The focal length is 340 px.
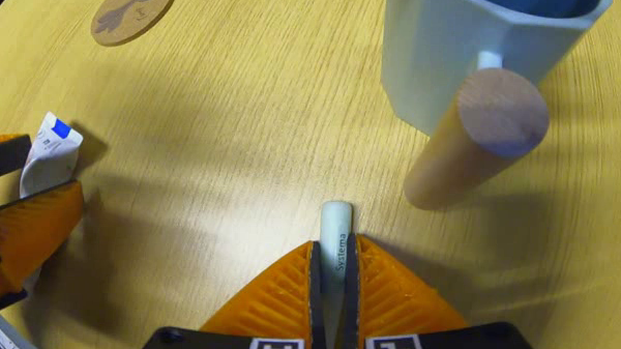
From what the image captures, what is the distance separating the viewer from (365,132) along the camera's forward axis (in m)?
0.17

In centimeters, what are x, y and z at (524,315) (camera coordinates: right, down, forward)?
(10.4, 9.0, 13.0)

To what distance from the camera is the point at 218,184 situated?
171 millimetres

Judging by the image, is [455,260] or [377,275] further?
[455,260]

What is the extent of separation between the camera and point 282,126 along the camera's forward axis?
174mm

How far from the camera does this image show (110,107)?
194 millimetres

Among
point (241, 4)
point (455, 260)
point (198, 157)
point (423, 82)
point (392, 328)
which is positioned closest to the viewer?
point (392, 328)

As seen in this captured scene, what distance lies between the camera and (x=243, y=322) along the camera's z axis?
0.301 ft

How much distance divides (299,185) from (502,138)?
11.7cm

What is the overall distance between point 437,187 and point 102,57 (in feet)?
0.83

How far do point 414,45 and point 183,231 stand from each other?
150mm

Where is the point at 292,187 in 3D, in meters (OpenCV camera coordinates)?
(-0.009, 0.008, 0.165)

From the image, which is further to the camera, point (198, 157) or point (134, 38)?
point (134, 38)

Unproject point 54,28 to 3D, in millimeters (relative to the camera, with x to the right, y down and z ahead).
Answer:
(-272, -148, 233)

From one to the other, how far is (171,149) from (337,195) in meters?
0.10

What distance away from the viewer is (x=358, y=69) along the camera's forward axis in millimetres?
175

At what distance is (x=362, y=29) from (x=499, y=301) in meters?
0.19

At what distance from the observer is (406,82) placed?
0.13 metres

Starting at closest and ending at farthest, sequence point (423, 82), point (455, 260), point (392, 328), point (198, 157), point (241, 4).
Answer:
1. point (392, 328)
2. point (423, 82)
3. point (455, 260)
4. point (198, 157)
5. point (241, 4)

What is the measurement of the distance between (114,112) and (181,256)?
11.6 cm

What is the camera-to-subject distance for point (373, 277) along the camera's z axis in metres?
0.12

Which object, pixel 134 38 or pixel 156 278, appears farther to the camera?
pixel 134 38

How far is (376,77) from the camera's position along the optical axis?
0.17 metres
